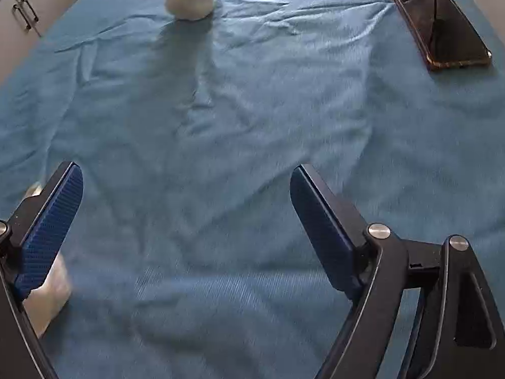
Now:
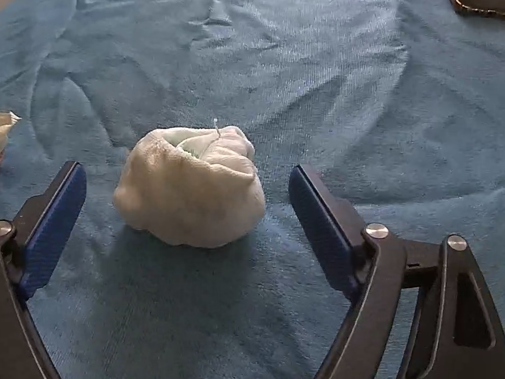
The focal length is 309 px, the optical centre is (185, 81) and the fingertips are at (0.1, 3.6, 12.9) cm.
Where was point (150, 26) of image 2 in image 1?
[143, 109]
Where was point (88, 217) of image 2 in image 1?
[100, 283]
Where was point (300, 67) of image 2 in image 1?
[271, 150]
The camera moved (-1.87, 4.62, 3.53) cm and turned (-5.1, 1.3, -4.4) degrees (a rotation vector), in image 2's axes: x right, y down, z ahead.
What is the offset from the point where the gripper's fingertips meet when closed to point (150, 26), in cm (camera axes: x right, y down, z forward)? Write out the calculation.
Same point in image 1: (143, 109)
Lens distortion: small
With the camera's turn undone = (143, 109) rotated by (5.1, -1.3, 4.4) degrees = (135, 78)
Parallax in y = 78 - 26 = 52 px
Pixels from centre = 78 - 81 = -3 px
Depth = (focal length × move down - pixels from centre × move ahead) / parallax = (309 × 4.62 - (-3) × 3.53) / 52 = (1427.58 - (-10.59)) / 52 = 1438.17 / 52 = 27.7 cm
Right of the camera = (x - centre x) × depth / focal length = (150 - 185) × 27.7 / 309 = -3.1 cm
Down from the camera = (y - centre y) × depth / focal length = (26 - 81) × 27.7 / 309 = -4.9 cm
Offset = (right, down, depth) - fingertips = (-3.1, -4.9, 27.7) - (0.1, 3.6, 12.9) = (-3.2, -8.5, 14.8) cm
Between the fingers? no
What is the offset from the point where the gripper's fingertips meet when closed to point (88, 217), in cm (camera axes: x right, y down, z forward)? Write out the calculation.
Same point in image 1: (100, 283)
Lens distortion: too large to triangulate
Estimated depth ≈ 15.7 cm
Right of the camera ≈ -5.5 cm
Down from the camera ≈ 7.7 cm
Offset = (right, down, depth) - fingertips = (-5.5, 7.7, 15.7) - (0.1, 3.6, 12.9) = (-5.6, 4.1, 2.8) cm
Between the fingers? no
